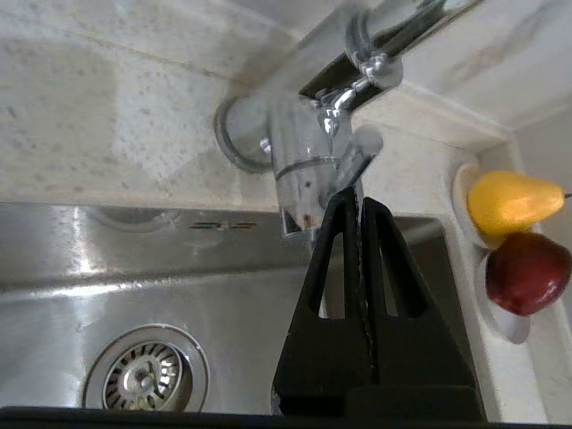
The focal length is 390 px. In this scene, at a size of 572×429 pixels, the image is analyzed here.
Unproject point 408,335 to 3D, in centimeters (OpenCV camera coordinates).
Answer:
(2.6, 2.6, 8.0)

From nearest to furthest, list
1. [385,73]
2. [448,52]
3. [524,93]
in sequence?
[385,73], [448,52], [524,93]

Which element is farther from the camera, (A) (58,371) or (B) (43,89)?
(A) (58,371)

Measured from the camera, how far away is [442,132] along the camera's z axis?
1.363ft

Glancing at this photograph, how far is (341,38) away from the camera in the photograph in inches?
7.24

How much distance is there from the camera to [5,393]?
0.323 m

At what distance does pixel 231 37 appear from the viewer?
9.25 inches

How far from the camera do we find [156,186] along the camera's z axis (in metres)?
0.215

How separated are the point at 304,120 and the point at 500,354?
34.6 centimetres

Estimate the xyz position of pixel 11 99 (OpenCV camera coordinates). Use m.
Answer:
(-0.120, -0.051, 0.181)

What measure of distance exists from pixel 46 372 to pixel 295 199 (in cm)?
29.3

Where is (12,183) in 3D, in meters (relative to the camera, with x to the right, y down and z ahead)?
(-0.115, -0.013, 0.173)

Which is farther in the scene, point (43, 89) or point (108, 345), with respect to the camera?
point (108, 345)

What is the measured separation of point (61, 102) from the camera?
7.68 inches

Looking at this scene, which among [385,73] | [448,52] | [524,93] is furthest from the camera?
[524,93]

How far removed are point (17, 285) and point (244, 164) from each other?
0.240m

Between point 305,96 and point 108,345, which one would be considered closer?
point 305,96

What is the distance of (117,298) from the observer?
399 mm

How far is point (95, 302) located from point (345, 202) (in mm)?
340

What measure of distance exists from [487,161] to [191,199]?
0.410m

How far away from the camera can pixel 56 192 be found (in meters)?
0.184

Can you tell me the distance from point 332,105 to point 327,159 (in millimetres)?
31

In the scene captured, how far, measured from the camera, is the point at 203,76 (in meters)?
0.258
